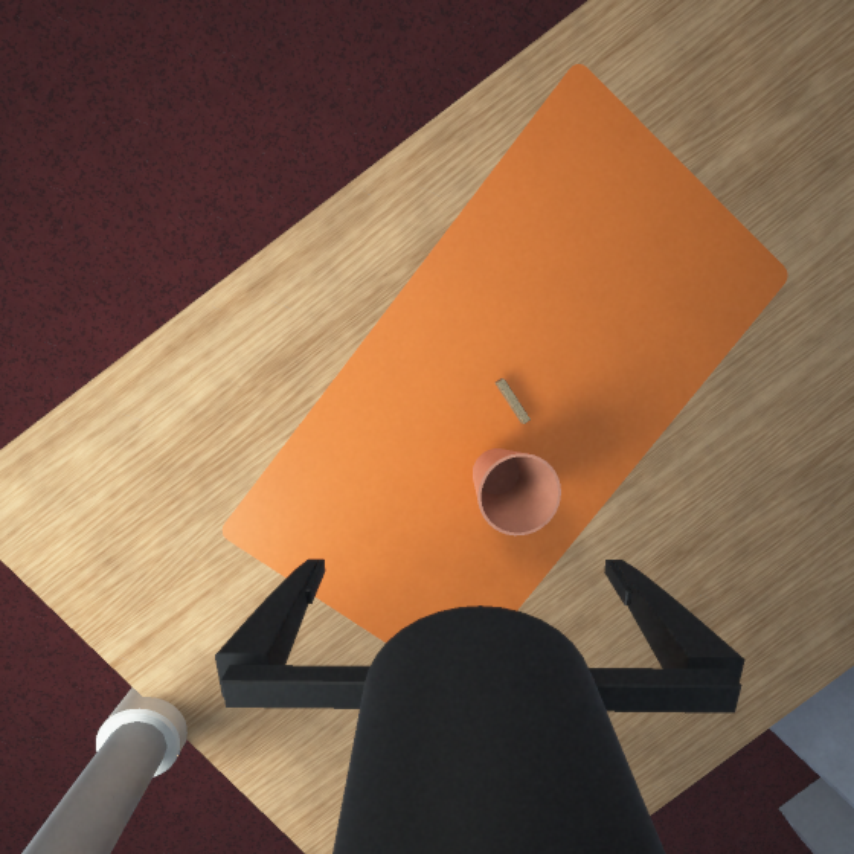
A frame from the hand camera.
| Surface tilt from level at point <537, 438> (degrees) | 0 |
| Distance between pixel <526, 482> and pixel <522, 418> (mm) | 71 |
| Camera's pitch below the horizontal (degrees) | 80 |
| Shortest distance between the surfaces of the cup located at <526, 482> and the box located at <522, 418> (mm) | 33 |
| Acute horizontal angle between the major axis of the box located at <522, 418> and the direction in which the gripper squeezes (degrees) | 56 |
